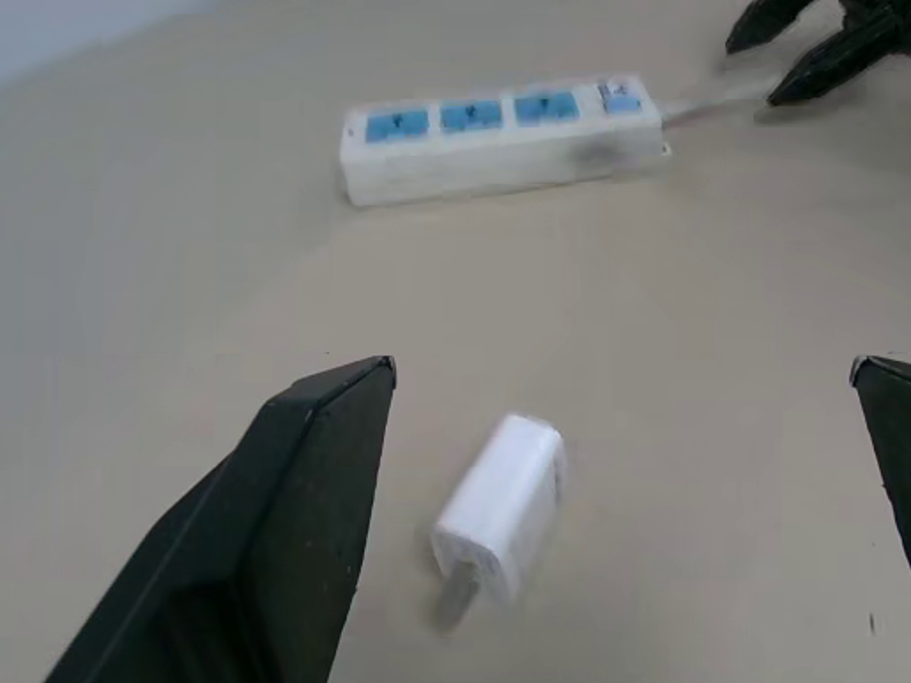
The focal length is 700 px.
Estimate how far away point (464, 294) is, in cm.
32.0
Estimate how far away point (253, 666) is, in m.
0.063
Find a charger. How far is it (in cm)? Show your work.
Pixel: (499, 508)
Opposite edges: (443, 625), (544, 423)
Apparent size = sqrt((544 - 443)**2 + (625 - 423)**2) = 226 px
Real size ~ 6.8 cm
Distance from the camera = focal length * real size / apparent size = 700 * 6.8 / 226 = 21.1 cm
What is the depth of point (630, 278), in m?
0.319
